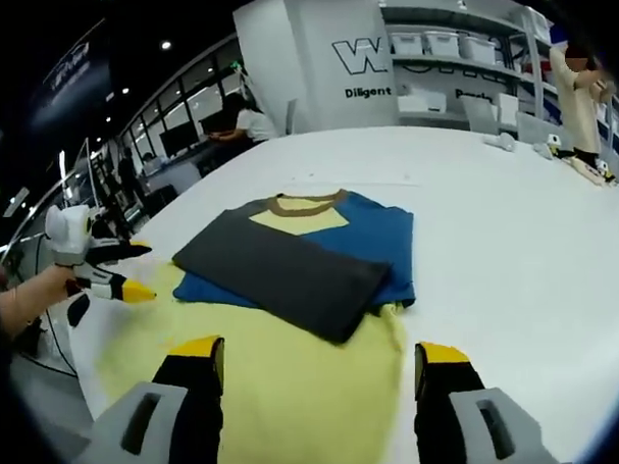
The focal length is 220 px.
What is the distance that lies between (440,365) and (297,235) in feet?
0.780

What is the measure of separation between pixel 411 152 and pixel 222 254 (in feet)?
1.639

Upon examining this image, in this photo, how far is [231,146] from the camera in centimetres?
197.6

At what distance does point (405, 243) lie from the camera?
227 mm

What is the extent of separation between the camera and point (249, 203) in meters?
0.417

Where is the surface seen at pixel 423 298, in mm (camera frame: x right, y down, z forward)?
(104, 60, 170)

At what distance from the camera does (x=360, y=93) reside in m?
2.064

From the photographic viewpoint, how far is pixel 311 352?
155 mm

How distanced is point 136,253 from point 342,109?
256.5 cm

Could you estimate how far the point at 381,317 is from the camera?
165 millimetres

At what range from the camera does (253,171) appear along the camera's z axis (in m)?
0.616

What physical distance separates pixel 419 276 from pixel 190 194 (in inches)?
27.38

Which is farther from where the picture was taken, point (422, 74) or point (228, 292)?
point (422, 74)

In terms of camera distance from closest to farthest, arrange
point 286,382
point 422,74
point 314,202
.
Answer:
1. point 286,382
2. point 314,202
3. point 422,74

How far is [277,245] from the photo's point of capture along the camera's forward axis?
0.276 metres

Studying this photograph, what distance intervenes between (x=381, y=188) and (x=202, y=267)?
314mm

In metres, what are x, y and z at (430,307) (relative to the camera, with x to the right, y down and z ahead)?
(0.107, 0.066, 0.160)

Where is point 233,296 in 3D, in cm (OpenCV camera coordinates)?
(-8.6, 7.1, 22.2)

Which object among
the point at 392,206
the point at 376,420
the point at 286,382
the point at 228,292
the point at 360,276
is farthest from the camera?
the point at 392,206

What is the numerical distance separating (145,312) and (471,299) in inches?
15.75

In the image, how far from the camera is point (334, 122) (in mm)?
2378

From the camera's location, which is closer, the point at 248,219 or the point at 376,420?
the point at 376,420

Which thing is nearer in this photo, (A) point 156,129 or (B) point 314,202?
(B) point 314,202
